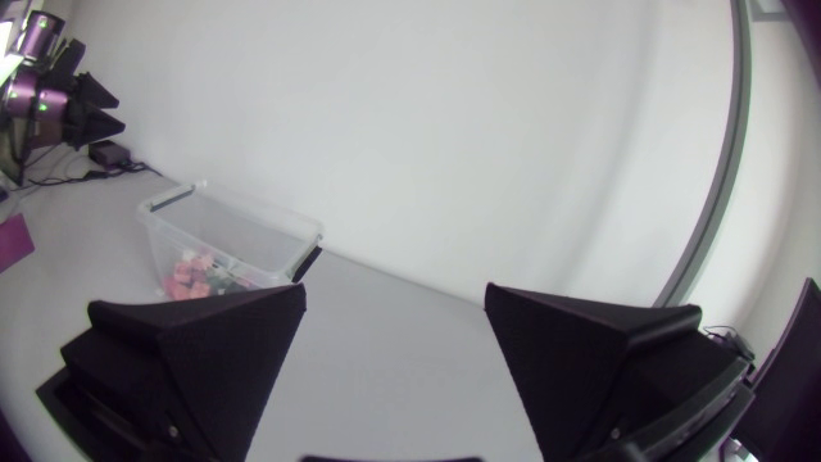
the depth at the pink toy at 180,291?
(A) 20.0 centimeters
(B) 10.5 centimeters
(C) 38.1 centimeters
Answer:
C
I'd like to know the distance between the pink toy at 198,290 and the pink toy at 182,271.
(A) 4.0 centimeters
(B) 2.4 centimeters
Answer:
A
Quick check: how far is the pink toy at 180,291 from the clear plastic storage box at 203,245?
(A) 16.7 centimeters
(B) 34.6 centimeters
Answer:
A
